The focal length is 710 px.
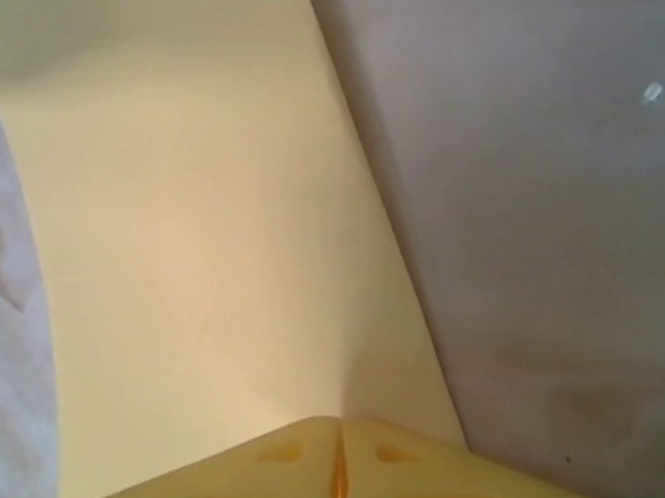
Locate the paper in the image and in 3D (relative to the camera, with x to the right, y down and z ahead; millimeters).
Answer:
(180, 160), at (-23, -13, 105)

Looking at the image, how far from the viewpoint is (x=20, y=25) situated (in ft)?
0.42

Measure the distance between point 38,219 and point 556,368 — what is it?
0.358 feet

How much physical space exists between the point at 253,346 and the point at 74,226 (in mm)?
50

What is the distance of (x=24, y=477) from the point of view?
0.610ft

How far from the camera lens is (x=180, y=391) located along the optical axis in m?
0.12

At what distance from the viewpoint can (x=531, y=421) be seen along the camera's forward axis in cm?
7.6

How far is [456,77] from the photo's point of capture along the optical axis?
71 mm

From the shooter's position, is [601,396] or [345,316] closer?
[601,396]

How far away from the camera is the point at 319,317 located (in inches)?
3.72

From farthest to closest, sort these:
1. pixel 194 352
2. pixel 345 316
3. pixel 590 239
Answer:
pixel 194 352 → pixel 345 316 → pixel 590 239

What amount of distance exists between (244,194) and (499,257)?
39mm

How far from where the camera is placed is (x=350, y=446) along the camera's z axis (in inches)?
3.27

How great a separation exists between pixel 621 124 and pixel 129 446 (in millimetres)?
114

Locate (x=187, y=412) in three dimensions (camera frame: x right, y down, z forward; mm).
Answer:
(-25, 28, 123)

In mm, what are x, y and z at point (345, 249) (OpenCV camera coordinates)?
(2, 0, 88)

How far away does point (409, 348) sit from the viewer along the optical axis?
85mm
